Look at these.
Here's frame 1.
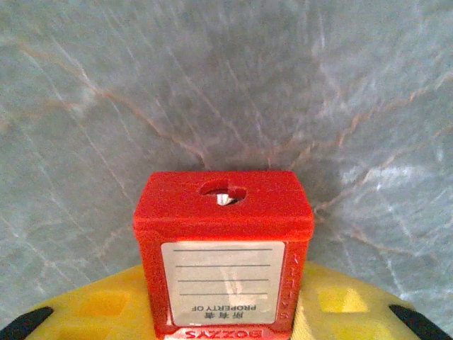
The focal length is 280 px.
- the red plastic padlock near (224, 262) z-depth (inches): 2.5
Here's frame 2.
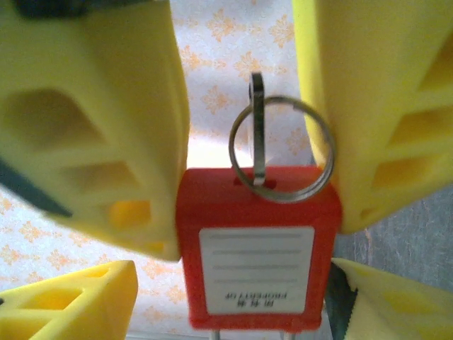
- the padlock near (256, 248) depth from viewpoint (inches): 2.5
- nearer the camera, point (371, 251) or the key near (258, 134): key near (258, 134)
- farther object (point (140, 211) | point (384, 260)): point (384, 260)
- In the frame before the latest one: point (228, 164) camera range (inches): 3.0
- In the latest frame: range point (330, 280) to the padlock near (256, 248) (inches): 1.6
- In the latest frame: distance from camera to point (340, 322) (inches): 3.2
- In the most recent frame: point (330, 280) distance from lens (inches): 3.5
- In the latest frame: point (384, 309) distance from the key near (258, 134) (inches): 1.9
